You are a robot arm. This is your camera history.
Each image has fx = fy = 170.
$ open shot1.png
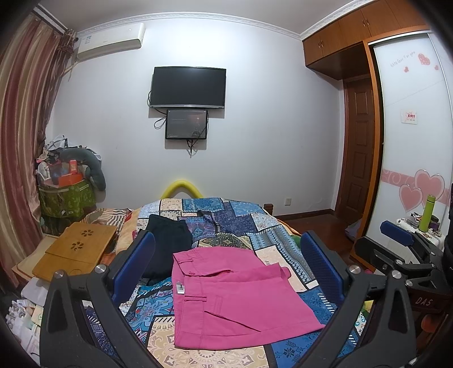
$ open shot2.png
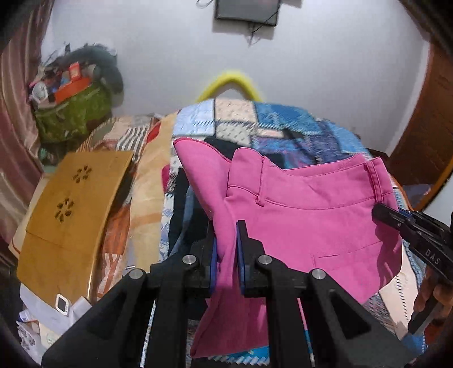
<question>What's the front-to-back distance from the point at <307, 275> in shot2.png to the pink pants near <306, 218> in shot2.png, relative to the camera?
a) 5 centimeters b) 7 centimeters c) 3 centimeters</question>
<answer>b)</answer>
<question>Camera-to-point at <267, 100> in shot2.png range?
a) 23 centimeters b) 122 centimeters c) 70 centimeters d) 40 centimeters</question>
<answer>b)</answer>
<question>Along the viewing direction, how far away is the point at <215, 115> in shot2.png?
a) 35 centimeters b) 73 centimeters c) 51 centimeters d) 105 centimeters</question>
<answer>c)</answer>
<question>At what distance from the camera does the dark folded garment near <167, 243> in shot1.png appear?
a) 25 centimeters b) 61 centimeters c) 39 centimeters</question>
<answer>b)</answer>
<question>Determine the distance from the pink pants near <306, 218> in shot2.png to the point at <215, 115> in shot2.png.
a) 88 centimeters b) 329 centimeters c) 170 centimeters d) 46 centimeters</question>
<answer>d)</answer>
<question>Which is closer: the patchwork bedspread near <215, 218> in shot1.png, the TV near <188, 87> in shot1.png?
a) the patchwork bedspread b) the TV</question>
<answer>a)</answer>
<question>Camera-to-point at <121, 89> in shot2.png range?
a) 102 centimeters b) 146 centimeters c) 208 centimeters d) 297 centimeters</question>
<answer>a)</answer>
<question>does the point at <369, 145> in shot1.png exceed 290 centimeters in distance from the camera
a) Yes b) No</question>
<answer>b)</answer>
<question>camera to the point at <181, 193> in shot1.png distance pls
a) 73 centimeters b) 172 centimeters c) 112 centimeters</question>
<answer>b)</answer>
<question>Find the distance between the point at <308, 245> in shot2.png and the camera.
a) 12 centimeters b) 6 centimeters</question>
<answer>a)</answer>
